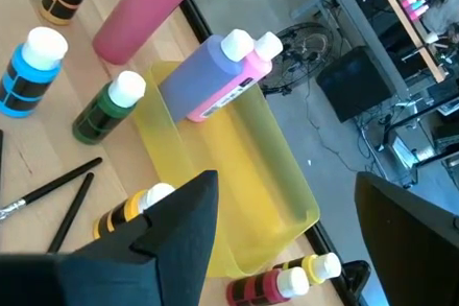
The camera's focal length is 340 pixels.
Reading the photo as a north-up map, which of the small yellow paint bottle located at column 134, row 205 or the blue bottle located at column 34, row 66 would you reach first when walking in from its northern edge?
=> the blue bottle
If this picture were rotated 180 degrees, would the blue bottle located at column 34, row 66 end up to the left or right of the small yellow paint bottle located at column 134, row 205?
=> right
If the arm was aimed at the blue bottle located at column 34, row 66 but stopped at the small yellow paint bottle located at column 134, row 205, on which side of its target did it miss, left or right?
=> right
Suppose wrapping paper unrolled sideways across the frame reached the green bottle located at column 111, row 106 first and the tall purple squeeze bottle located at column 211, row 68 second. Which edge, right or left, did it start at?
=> left
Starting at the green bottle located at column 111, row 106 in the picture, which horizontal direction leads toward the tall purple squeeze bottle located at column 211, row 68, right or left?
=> right
